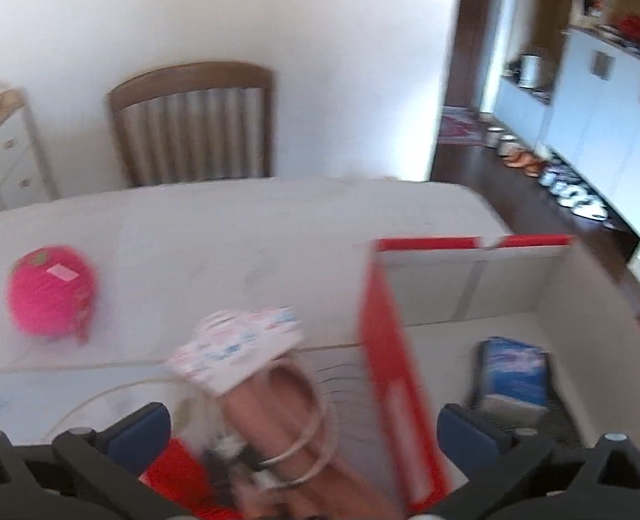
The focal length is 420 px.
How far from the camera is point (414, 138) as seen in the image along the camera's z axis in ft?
4.288

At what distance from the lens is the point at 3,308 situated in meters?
0.373

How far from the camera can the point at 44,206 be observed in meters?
0.522

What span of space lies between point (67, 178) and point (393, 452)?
129.0 cm

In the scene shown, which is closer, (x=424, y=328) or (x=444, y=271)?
(x=444, y=271)

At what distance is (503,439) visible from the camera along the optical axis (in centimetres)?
9.0

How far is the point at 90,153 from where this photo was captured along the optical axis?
3.655 ft

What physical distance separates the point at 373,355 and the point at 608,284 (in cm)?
21.8

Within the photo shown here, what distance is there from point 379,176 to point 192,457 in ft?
4.074

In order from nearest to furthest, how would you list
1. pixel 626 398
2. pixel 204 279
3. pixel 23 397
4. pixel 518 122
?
pixel 626 398, pixel 23 397, pixel 204 279, pixel 518 122

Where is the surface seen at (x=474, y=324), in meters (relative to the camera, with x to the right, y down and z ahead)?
(0.152, 0.060, 0.385)

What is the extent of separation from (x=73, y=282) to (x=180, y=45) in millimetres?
898

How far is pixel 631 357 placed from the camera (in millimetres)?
264

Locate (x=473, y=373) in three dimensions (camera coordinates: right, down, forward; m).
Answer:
(0.138, 0.098, 0.343)

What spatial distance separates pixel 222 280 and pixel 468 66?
2983 mm

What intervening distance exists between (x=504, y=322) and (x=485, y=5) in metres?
2.918

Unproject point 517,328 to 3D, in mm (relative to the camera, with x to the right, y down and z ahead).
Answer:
(201, 65, 385)

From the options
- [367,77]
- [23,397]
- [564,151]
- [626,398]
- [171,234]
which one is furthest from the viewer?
[564,151]

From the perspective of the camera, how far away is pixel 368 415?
31.3cm

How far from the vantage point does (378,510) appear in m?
0.231

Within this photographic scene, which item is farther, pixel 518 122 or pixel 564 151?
pixel 518 122

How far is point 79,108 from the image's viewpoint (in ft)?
3.315

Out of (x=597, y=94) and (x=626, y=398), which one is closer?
(x=626, y=398)
